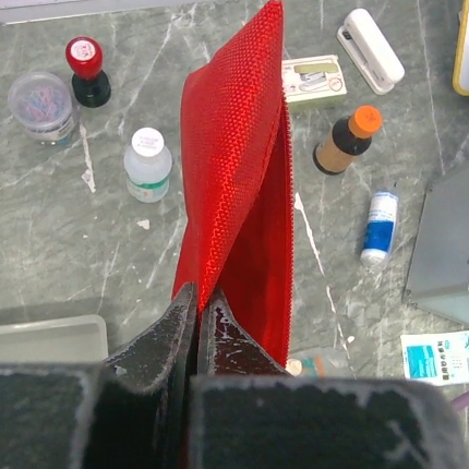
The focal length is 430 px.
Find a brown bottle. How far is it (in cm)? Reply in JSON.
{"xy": [348, 141], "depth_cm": 44.5}
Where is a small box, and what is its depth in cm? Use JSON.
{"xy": [314, 81], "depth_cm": 49.7}
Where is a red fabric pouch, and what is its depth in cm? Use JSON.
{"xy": [235, 117], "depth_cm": 11.6}
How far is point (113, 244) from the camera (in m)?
0.455
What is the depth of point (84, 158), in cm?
47.1
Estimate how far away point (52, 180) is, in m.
0.460
